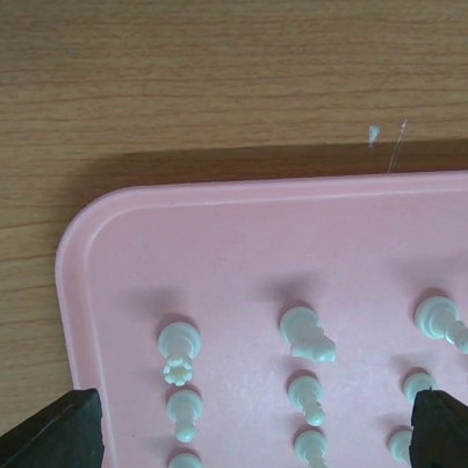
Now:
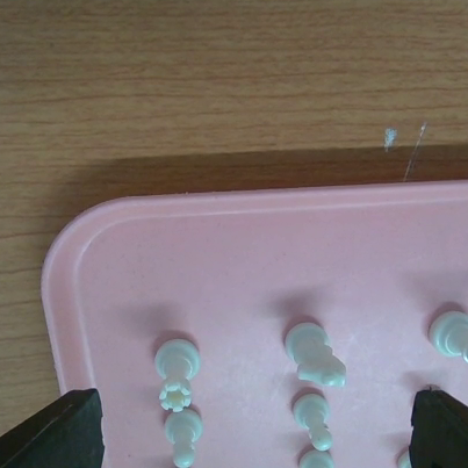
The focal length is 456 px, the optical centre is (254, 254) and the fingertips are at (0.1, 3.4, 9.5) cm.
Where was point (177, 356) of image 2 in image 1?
[179, 336]
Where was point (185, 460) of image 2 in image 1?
[186, 435]
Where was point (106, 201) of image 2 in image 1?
[114, 190]
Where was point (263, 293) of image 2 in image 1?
[259, 278]
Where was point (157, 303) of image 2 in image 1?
[161, 288]
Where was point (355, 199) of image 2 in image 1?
[343, 189]
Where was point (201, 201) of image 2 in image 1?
[201, 190]
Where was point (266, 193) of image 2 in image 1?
[261, 183]
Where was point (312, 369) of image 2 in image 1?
[305, 346]
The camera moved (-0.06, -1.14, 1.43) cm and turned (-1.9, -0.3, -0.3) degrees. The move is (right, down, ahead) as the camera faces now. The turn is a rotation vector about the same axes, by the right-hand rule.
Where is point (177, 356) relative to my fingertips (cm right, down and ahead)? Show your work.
Same point in image 1: (179, 336)
Lens distortion: small
With the camera's turn undone = (179, 336) rotated by (1.9, 0.3, 0.3) degrees = (181, 320)
Shift in y = 320 - 356 = -36 px
Pixels from centre = 320 - 254 = 66 px
Depth = (focal length * move down - pixels from centre * move ahead) / shift = (456 * (-1.14) - 66 * 1.43) / (-36) = (-519.84 - 94.38) / (-36) = -614.22 / (-36) = 17.1 cm
Right of the camera = (x - centre x) * depth / focal length = (177 - 254) * 17.1 / 456 = -2.9 cm
Down from the camera = (y - centre y) * depth / focal length = (356 - 254) * 17.1 / 456 = 3.8 cm
From the fingertips = (right, down, depth) - fingertips = (-2.9, 3.8, 17.1) - (0.1, 3.4, 9.5) = (-3.0, 0.4, 7.6) cm
Between the fingers? no
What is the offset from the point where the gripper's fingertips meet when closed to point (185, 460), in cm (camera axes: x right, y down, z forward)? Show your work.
Same point in image 1: (186, 435)
Lens distortion: small
With the camera's turn undone = (186, 435) rotated by (1.9, 0.3, 0.3) degrees = (188, 417)
Shift in y = 417 - 460 = -43 px
Pixels from centre = 417 - 254 = 163 px
Depth = (focal length * move down - pixels from centre * move ahead) / shift = (456 * (-1.14) - 163 * 1.43) / (-43) = (-519.84 - 233.09) / (-43) = -752.93 / (-43) = 17.5 cm
Right of the camera = (x - centre x) * depth / focal length = (185 - 254) * 17.5 / 456 = -2.6 cm
Down from the camera = (y - centre y) * depth / focal length = (460 - 254) * 17.5 / 456 = 7.9 cm
From the fingertips = (right, down, depth) - fingertips = (-2.6, 7.9, 17.5) - (0.1, 3.4, 9.5) = (-2.7, 4.5, 8.0) cm
Between the fingers? no
